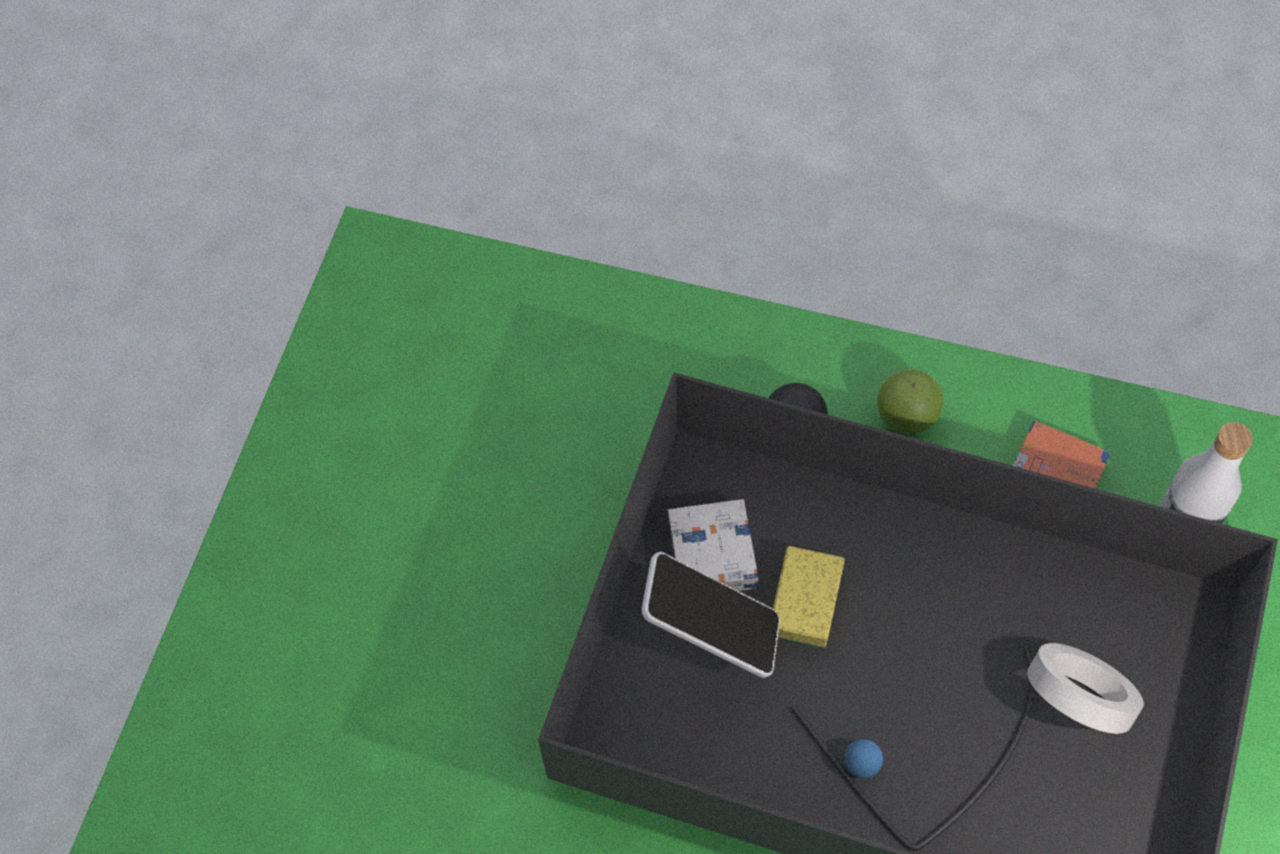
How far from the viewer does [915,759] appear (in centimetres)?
173.3

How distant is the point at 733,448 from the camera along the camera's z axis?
1.892 metres

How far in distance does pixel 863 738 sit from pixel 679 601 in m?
0.230

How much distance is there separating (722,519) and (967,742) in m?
0.325

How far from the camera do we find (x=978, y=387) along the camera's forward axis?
6.307 ft

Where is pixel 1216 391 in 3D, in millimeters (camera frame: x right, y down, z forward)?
(831, -51, 2599)

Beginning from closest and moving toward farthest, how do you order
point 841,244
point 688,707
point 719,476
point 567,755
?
point 567,755 < point 688,707 < point 719,476 < point 841,244

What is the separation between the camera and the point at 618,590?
5.967 ft

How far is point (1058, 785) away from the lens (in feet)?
5.635

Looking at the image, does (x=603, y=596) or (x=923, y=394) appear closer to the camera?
(x=603, y=596)

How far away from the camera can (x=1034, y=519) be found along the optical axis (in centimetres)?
181.8

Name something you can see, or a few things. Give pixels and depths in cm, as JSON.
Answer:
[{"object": "sponge", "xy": [807, 596], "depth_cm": 178.1}, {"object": "phone", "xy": [711, 614], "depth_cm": 171.5}]

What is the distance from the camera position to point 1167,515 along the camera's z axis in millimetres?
1724

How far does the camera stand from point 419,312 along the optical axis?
6.505ft

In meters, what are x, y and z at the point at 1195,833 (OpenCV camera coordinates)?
(0.517, 0.379, 1.679)

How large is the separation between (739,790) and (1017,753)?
0.270 meters

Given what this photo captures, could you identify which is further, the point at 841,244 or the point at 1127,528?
the point at 841,244

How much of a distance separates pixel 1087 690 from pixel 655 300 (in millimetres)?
619
